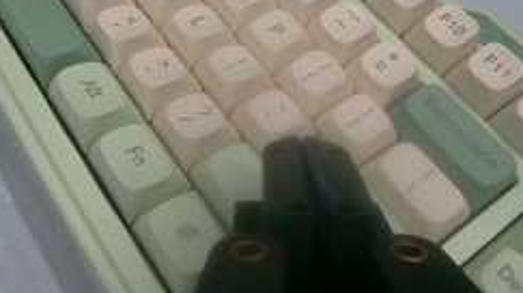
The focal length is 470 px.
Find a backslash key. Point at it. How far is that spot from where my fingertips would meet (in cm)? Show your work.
Where the fingertips would meet: pixel (300, 191), depth ~ 11.2 cm
Backslash key: pixel (416, 188), depth ~ 11.9 cm
Forward = object depth - fingertip depth = 11.9 - 11.2 = 0.7 cm
Right of the fingertips ~ 3.0 cm
Down from the fingertips ~ 0.0 cm
Total distance = sqrt(forward**2 + right**2 + down**2) = sqrt(0.7**2 + 3.0**2 + 0.0**2) = 3.1 cm
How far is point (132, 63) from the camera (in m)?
0.126
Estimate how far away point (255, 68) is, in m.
0.132
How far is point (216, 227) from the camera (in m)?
0.108
